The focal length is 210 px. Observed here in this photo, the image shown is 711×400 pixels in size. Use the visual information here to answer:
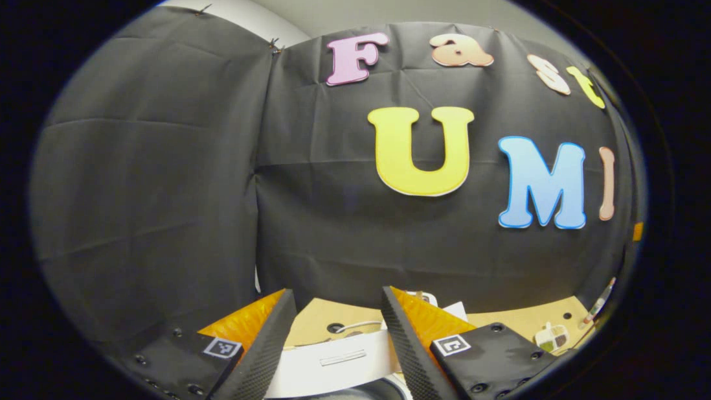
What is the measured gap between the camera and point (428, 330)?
0.266ft

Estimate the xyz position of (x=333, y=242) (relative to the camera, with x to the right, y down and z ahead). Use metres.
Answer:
(-0.073, 0.167, 0.693)

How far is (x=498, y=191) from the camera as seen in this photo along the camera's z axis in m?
0.511

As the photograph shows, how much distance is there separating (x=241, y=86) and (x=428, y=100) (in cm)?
77.9

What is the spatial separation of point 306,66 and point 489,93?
30.58 inches

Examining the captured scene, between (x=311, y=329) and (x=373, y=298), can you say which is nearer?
(x=311, y=329)

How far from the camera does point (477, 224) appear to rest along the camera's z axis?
0.540 metres

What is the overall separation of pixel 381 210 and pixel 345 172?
181 mm

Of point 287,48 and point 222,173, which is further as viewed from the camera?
point 287,48

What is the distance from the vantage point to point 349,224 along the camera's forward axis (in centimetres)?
67.0

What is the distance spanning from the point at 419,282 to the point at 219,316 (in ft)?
2.537

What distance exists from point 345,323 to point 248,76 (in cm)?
123.7

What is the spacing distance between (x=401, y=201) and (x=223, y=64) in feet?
3.193

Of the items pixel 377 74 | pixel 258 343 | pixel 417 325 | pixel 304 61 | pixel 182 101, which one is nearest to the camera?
pixel 258 343

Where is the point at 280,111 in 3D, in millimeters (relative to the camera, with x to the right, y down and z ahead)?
(-320, -445, 786)

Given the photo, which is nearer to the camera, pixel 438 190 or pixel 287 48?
pixel 438 190

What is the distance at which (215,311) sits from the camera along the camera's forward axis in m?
0.549

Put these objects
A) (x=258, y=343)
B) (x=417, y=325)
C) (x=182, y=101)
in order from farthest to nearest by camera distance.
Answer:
(x=182, y=101), (x=417, y=325), (x=258, y=343)

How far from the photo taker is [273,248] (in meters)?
0.789

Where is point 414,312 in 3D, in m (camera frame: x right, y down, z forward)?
(0.037, 0.076, 0.104)

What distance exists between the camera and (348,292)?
695mm

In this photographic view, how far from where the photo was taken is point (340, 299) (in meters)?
0.708

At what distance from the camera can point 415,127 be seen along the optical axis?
0.612 metres
